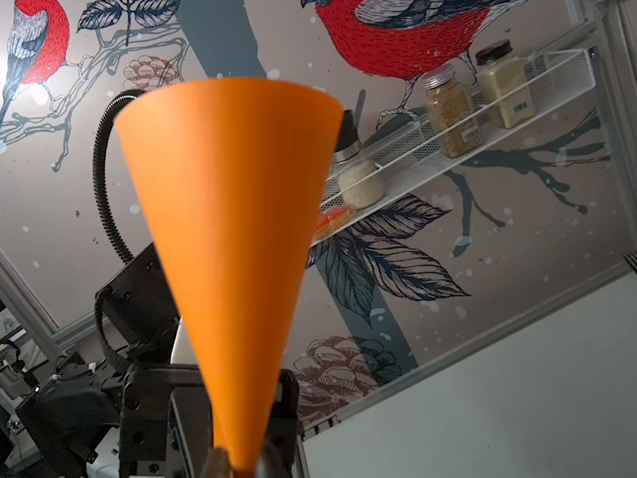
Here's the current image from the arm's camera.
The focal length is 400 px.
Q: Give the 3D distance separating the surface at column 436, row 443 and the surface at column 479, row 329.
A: approximately 27.1 centimetres
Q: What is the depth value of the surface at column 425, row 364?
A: approximately 85.1 centimetres
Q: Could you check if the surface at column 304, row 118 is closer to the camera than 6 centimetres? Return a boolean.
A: false
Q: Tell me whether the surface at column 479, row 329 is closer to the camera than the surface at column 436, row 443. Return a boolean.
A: false
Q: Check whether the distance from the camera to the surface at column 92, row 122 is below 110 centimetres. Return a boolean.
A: true
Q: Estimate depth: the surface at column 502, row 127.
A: approximately 63.3 centimetres
